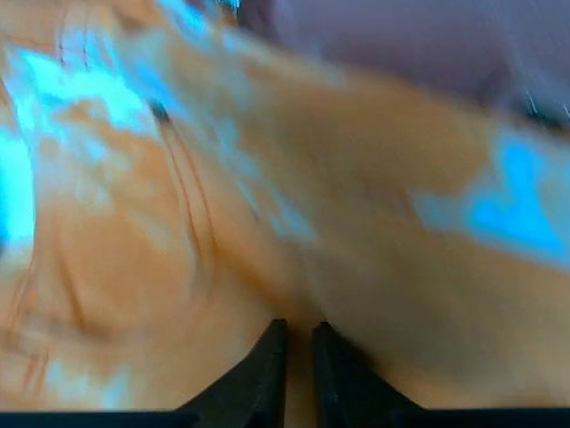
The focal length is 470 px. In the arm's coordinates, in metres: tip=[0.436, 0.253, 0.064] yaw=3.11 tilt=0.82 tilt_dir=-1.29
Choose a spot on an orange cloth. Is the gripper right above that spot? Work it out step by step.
Orange cloth: at (302, 191)
Where the gripper would land: (300, 330)
Offset right in the picture ≈ 0.002 m
Offset up in the picture ≈ 0.044 m
Picture right, in the arm's axes = (cos(yaw), sin(yaw)) = (cos(3.11), sin(3.11)) = (-1.000, 0.032)
Picture up, in the arm's axes = (-sin(yaw), cos(yaw)) = (-0.032, -1.000)
Move = offset right · picture right + offset up · picture up = 0.002 · (-1.000, 0.032) + 0.044 · (-0.032, -1.000) = (-0.003, -0.044) m
Goal = tip + move = (0.436, 0.253) + (-0.003, -0.044) = (0.433, 0.209) m
Distance to move = √((-0.003)² + (-0.044)²) = 0.044 m
Lined up (within 0.02 m)? 0.044 ≥ 0.02, so no
